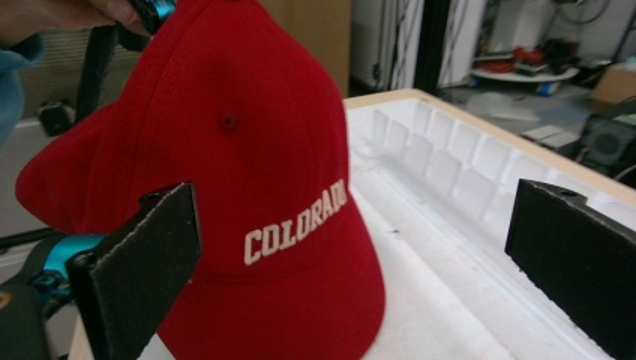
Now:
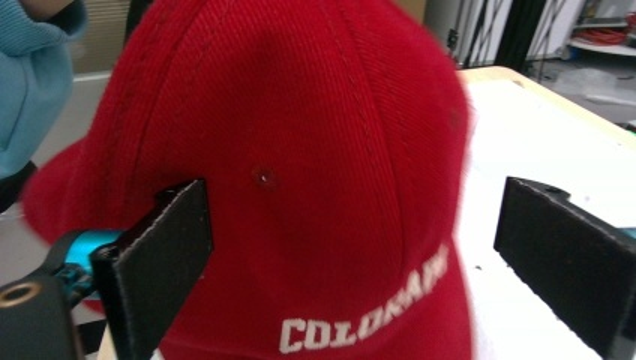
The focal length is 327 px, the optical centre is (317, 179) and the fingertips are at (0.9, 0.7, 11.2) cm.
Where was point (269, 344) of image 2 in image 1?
[237, 260]
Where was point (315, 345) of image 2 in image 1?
[269, 251]
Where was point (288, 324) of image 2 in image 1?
[249, 237]
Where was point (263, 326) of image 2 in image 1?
[232, 245]
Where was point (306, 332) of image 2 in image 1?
[262, 239]
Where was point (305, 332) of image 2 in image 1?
[261, 240]
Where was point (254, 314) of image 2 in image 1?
[222, 240]
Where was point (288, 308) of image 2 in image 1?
[248, 224]
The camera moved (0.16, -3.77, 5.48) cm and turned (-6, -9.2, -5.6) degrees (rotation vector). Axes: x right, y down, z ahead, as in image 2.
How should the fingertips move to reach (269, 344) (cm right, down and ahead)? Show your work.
Match in image 1: (237, 260)
Lens distortion: small
With the camera's turn undone = (237, 260) rotated by (6, 9.2, 5.6) degrees = (286, 218)
Parallax in y = 218 − 344 = -126 px
Pixels from centre = 218 − 179 = 39 px
Depth = (focal length × move down − pixels from centre × move ahead) ÷ parallax = (327 × (-3.77) − 39 × 5.48) ÷ (-126) = (-1232.79 − 213.72) ÷ (-126) = -1446.51 ÷ (-126) = 11.5 cm
Right of the camera = (x − centre x) × depth ÷ focal length = (269 − 317) × 11.5 ÷ 327 = -1.7 cm
Down from the camera = (y − centre y) × depth ÷ focal length = (344 − 179) × 11.5 ÷ 327 = 5.8 cm
From the fingertips = (right, down, depth) − fingertips = (-1.7, 5.8, 11.5) − (0.9, 0.7, 11.2) = (-2.6, 5.1, 0.3) cm
If I closed now, would that point be between the fingertips? no
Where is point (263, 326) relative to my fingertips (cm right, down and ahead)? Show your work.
Match in image 1: (232, 245)
Lens distortion: small
With the camera's turn undone = (232, 245) rotated by (6, 9.2, 5.6) degrees = (283, 203)
Parallax in y = 203 − 326 = -123 px
Pixels from centre = 203 − 179 = 24 px
Depth = (focal length × move down − pixels from centre × move ahead) ÷ parallax = (327 × (-3.77) − 24 × 5.48) ÷ (-123) = (-1232.79 − 131.52) ÷ (-123) = -1364.31 ÷ (-123) = 11.1 cm
Right of the camera = (x − centre x) × depth ÷ focal length = (263 − 317) × 11.1 ÷ 327 = -1.8 cm
Down from the camera = (y − centre y) × depth ÷ focal length = (326 − 179) × 11.1 ÷ 327 = 5.0 cm
From the fingertips = (right, down, depth) − fingertips = (-1.8, 5.0, 11.1) − (0.9, 0.7, 11.2) = (-2.7, 4.3, -0.1) cm
If I closed now, would that point be between the fingertips? no
